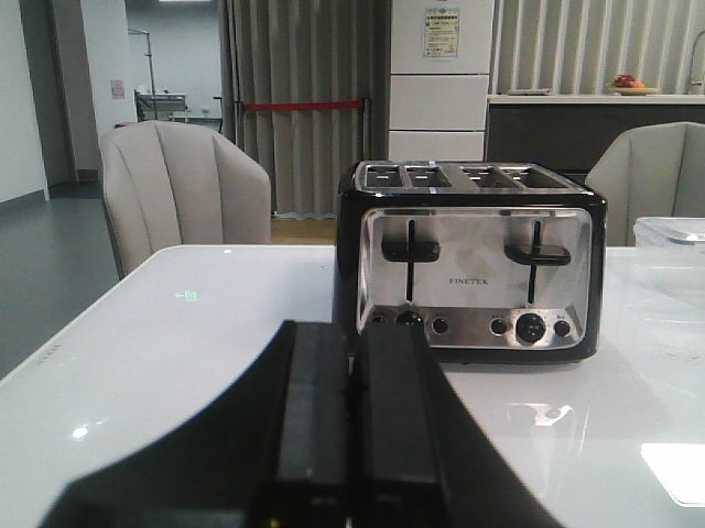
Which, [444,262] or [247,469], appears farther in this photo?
[444,262]

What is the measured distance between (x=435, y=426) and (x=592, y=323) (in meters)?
0.492

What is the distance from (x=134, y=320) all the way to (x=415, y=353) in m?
0.615

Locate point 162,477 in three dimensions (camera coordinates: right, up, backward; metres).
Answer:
(-0.023, -0.028, -0.065)

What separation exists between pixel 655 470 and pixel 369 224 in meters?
0.295

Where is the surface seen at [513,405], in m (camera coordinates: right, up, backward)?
(0.141, -0.146, -0.477)

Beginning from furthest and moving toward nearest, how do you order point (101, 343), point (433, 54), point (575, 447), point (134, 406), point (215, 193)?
point (433, 54) → point (215, 193) → point (101, 343) → point (134, 406) → point (575, 447)

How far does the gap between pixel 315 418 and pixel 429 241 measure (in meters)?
0.431

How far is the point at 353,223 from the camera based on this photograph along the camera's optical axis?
508 mm

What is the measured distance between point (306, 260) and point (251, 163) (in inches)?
32.97

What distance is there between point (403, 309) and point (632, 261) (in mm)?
518

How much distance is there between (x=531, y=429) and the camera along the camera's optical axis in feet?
1.453

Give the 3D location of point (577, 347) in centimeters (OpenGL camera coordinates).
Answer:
(21.6, -10.4, -52.3)

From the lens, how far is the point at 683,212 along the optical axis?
5.306ft

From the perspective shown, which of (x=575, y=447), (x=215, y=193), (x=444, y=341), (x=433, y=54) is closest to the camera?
(x=575, y=447)

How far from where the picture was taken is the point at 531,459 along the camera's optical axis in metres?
0.408

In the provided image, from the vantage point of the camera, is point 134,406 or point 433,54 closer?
point 134,406

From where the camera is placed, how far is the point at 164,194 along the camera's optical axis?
154.0 centimetres

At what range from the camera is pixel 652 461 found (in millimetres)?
406

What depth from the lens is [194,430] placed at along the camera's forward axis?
0.076m

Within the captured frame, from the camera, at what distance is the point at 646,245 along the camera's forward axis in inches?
30.57

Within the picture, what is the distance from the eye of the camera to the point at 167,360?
21.87 inches
